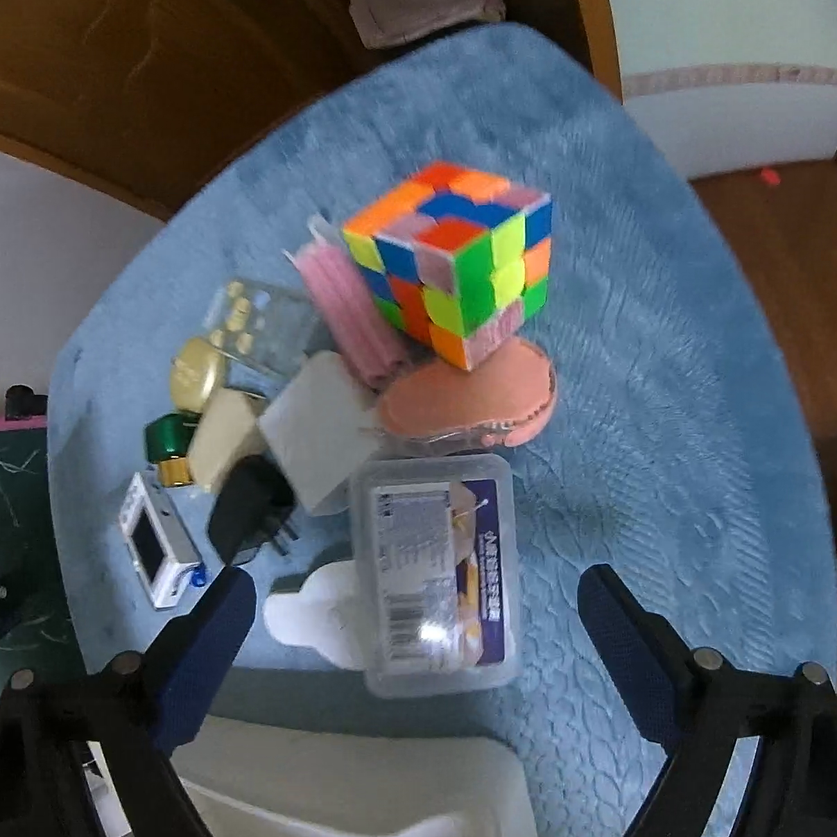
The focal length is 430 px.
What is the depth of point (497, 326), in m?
0.16
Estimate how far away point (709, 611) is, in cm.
13.7
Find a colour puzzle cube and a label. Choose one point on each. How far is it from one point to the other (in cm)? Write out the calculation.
Colour puzzle cube: at (451, 254), depth ≈ 11.9 cm
Label: at (435, 535), depth ≈ 14.7 cm
Gap in the image plane ≈ 8.9 cm
Depth gap = 14.7 - 11.9 = 2.8 cm
Distance = sqrt(gap in the image plane^2 + depth gap^2) = sqrt(8.9^2 + 2.8^2) = 9.3 cm
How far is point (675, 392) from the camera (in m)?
0.15
